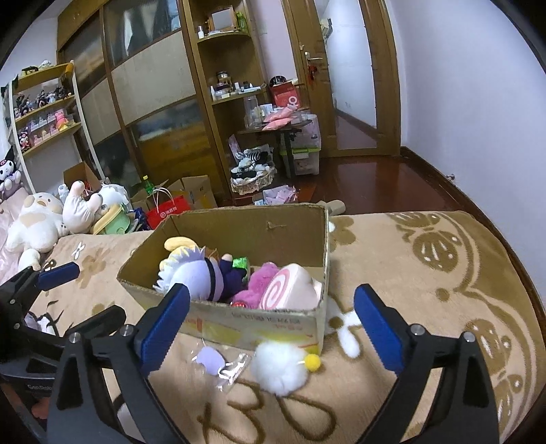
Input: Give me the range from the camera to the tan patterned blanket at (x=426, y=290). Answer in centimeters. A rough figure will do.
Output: about 22 centimeters
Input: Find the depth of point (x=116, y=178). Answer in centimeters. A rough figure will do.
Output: about 148 centimeters
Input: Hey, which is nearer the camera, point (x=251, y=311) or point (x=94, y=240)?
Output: point (x=251, y=311)
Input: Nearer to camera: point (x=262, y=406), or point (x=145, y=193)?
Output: point (x=262, y=406)
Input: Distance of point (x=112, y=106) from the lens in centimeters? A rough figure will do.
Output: about 103 centimeters
